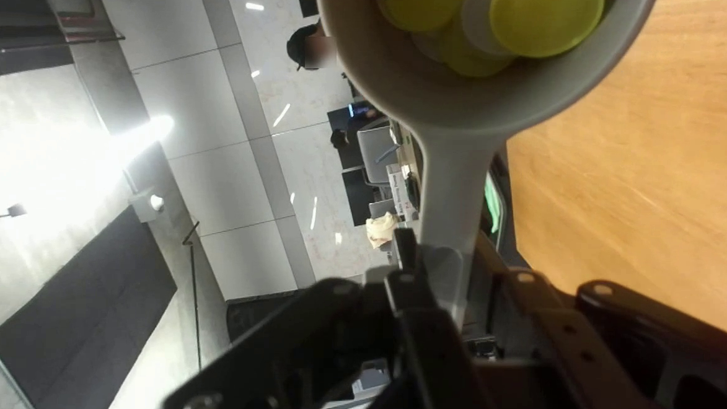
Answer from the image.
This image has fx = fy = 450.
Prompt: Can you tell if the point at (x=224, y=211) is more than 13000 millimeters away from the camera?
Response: Nope

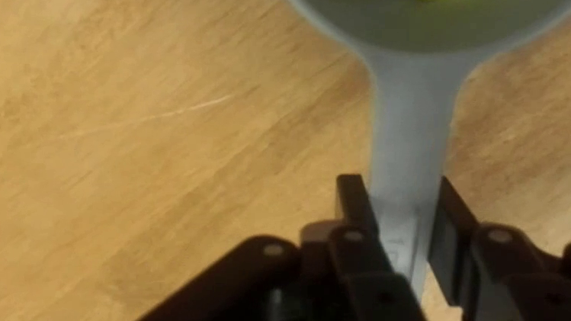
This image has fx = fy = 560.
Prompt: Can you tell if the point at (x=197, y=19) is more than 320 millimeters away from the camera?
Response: Nope

